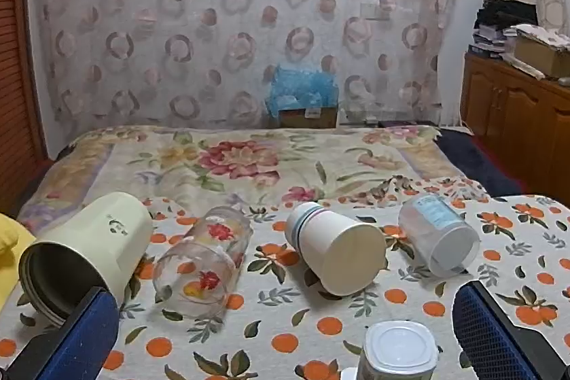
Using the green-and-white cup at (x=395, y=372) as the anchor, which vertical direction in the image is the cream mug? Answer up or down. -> up
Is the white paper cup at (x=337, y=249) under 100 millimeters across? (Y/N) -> Y
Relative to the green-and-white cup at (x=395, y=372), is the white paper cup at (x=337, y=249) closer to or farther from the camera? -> farther
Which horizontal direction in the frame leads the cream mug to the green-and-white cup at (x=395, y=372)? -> right
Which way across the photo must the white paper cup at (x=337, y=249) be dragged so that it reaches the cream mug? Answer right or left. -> left
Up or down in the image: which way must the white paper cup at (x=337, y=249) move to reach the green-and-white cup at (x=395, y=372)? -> down
